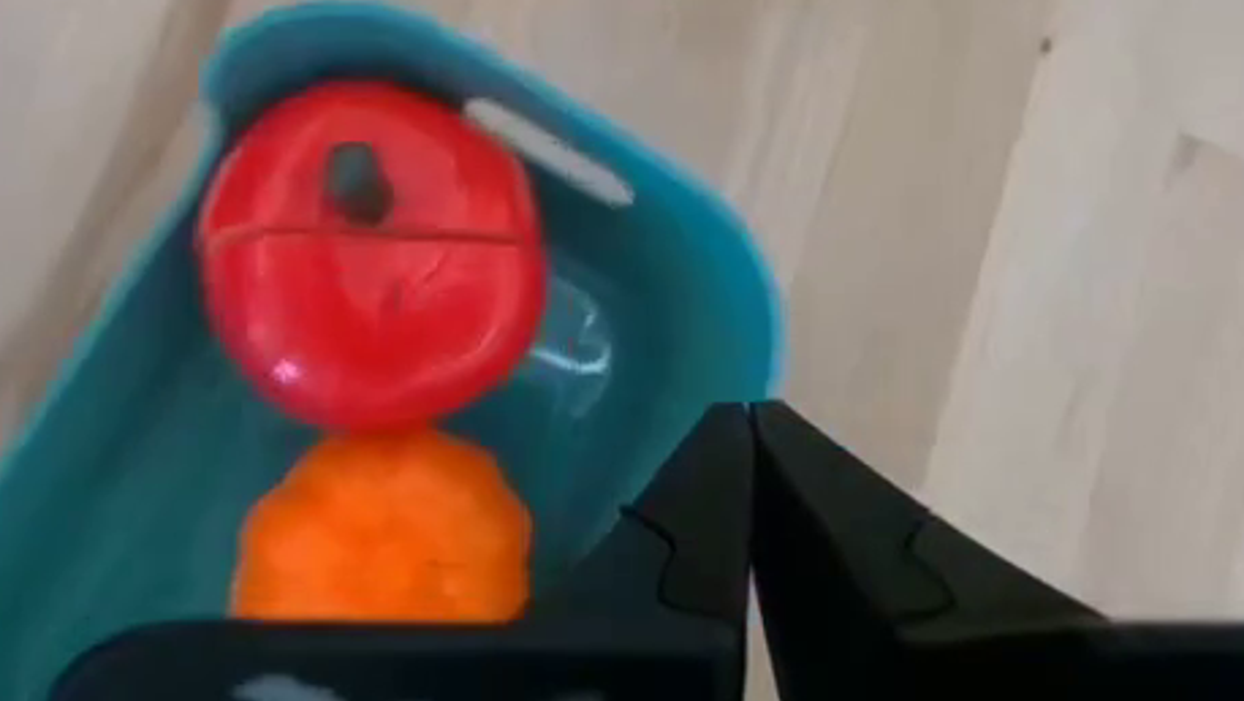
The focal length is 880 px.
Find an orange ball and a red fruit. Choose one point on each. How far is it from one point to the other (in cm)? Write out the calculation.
Orange ball: pixel (387, 533), depth ~ 16.7 cm
Red fruit: pixel (365, 281), depth ~ 15.6 cm
Difference across the image ~ 4.8 cm
Depth difference = 16.7 - 15.6 = 1.1 cm
Distance = sqrt(difference across the image**2 + depth difference**2) = sqrt(4.8**2 + 1.1**2) = 4.9 cm
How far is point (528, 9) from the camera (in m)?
0.214
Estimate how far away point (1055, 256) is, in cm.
24.1
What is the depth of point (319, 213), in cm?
15.5
